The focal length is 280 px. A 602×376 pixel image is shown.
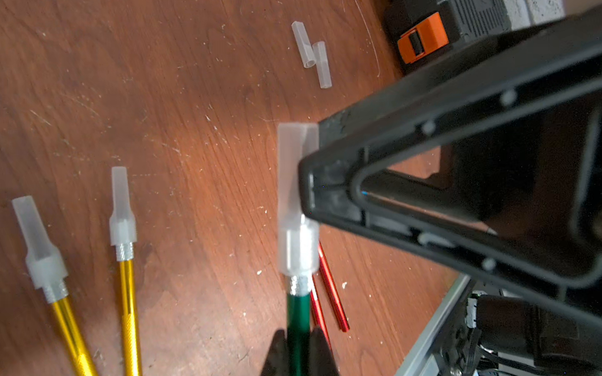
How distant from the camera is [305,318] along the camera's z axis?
0.283ft

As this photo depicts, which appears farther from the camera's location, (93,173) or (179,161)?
(179,161)

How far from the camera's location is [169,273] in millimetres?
173

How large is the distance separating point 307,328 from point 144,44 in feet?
0.627

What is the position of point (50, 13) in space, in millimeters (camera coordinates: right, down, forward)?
(-140, -91, 153)

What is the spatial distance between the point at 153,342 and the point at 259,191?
0.362 ft

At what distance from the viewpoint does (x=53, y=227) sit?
0.469ft

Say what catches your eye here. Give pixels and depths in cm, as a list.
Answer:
- green knife [298, 335]: 8.4 cm

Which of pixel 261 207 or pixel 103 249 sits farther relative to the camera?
pixel 261 207

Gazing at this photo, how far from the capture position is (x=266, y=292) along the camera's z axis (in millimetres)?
210

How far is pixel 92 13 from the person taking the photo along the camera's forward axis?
0.166 meters

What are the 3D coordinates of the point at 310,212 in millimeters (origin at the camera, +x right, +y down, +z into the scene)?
(3, 6, 78)

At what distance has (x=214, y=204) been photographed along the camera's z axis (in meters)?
0.195

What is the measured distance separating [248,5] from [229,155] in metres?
0.129

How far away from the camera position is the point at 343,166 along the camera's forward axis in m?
0.075

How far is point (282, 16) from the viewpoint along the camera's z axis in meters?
0.260

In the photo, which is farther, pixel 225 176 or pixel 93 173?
pixel 225 176

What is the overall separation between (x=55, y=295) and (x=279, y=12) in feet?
0.837
